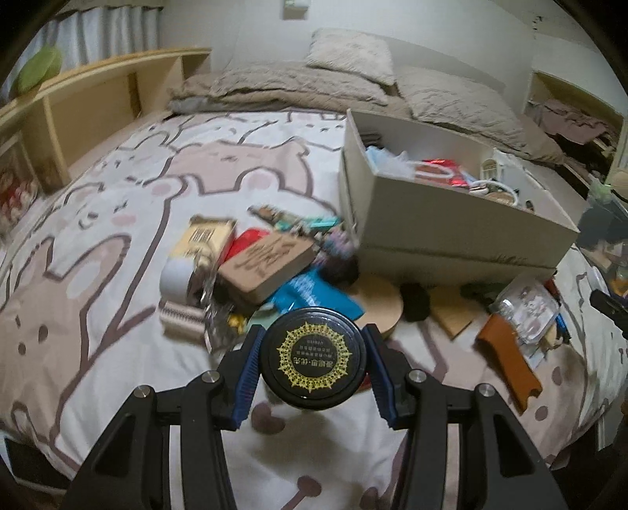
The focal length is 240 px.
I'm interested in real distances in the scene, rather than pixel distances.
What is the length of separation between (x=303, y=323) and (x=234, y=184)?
0.333m

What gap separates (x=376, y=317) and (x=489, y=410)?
144mm

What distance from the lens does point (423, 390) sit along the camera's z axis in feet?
0.221

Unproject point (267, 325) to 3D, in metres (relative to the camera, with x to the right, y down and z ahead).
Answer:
(-0.034, 0.042, 0.179)

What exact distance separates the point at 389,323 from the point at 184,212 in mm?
300

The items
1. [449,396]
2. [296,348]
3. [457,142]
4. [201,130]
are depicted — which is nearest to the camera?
[449,396]

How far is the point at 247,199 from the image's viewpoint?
1.111 feet

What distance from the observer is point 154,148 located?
18.57 inches

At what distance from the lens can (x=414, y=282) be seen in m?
0.233

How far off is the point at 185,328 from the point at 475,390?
0.642 feet

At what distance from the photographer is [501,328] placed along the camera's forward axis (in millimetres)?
181

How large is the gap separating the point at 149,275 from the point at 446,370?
1.016ft

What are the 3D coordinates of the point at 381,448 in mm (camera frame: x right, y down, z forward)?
(50, 129, 133)

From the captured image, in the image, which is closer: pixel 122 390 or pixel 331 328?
pixel 331 328

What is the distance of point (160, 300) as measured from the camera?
0.201 meters

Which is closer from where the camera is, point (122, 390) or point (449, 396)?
point (449, 396)

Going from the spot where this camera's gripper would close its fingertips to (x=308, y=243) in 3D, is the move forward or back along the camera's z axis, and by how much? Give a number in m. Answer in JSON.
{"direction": "forward", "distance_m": 0.084}

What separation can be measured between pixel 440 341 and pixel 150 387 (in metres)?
0.223

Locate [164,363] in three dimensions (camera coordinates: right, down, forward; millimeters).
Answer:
(-121, 77, 161)

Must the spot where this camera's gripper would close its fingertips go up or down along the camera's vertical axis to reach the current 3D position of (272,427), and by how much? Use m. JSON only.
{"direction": "down", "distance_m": 0.077}

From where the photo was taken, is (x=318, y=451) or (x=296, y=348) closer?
(x=296, y=348)

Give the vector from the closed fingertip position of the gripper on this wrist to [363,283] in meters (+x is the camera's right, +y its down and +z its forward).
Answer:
(0.048, -0.022, 0.090)

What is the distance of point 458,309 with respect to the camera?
21.5cm

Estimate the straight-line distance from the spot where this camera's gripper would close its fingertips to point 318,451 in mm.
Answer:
91

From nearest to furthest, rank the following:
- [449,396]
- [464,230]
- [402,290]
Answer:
[449,396] → [464,230] → [402,290]

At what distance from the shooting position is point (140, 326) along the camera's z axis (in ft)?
0.583

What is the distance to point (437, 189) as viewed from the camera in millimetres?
159
